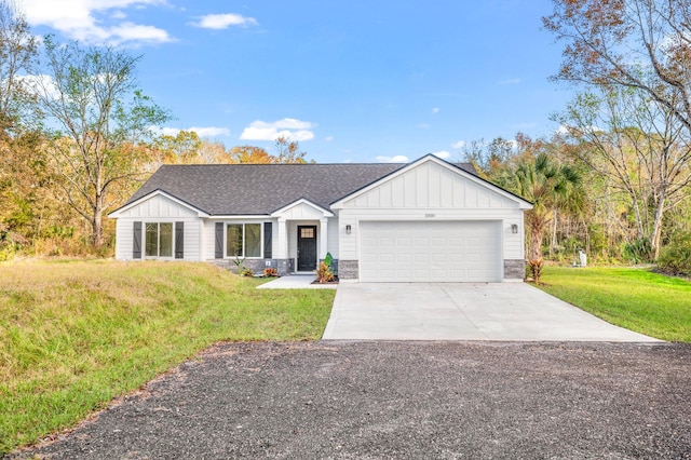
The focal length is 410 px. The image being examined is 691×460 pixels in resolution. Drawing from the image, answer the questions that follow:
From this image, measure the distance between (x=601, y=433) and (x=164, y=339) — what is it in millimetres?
6290

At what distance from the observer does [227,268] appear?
16.7 meters

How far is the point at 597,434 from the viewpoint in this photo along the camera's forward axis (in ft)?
11.3

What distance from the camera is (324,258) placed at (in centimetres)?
1608

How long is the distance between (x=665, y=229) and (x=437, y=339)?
2400cm

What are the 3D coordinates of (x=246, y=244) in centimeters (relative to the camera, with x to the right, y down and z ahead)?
(-414, 61, 1709)

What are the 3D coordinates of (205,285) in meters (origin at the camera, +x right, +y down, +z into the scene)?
(-3.79, 1.51, 11.05)

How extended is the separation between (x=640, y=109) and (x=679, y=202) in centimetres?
598

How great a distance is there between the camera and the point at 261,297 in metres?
10.9

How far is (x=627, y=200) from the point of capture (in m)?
25.5

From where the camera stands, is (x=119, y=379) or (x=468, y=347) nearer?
(x=119, y=379)

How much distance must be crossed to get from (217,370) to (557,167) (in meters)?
14.5

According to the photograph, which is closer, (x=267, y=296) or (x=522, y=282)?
(x=267, y=296)

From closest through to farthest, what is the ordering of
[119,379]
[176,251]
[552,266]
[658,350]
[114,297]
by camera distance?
[119,379], [658,350], [114,297], [176,251], [552,266]

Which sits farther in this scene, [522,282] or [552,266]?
[552,266]

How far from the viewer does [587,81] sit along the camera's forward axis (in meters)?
16.0

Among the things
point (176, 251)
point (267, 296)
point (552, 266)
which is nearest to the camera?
point (267, 296)

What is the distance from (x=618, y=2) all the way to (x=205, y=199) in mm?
17944

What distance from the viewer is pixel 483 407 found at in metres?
4.04

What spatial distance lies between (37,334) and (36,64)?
22.5 m

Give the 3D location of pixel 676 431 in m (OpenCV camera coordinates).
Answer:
(2.87, 1.74, 3.53)

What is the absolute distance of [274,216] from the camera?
54.2 ft

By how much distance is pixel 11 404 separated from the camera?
4035 mm
